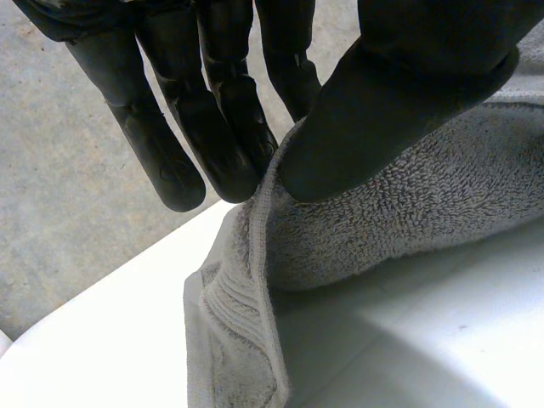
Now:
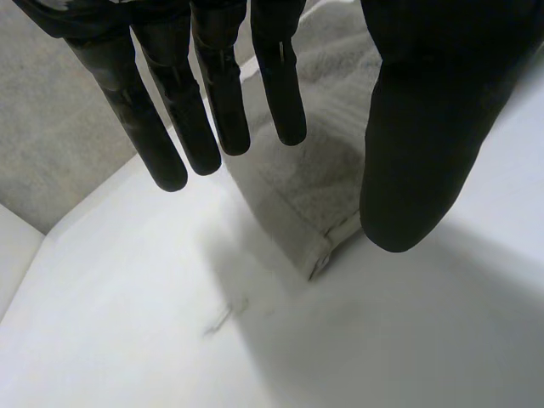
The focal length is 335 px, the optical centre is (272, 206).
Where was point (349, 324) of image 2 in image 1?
out of view
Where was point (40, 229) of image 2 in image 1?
[9, 333]
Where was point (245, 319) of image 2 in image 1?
out of view
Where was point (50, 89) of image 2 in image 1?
[58, 190]
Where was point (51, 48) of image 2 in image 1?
[68, 153]
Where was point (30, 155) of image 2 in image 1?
[20, 253]
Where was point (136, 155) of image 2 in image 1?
[132, 258]
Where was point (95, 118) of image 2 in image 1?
[96, 220]
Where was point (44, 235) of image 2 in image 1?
[12, 340]
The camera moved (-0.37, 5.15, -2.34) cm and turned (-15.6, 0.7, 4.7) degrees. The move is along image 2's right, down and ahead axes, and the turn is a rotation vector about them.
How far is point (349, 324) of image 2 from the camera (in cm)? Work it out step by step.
Same point in image 1: out of view, so can't triangulate
Depth by eye ≈ 12.5 cm
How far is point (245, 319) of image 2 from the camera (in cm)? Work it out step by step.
Same point in image 1: out of view, so can't triangulate
Depth by eye ≈ 15.6 cm
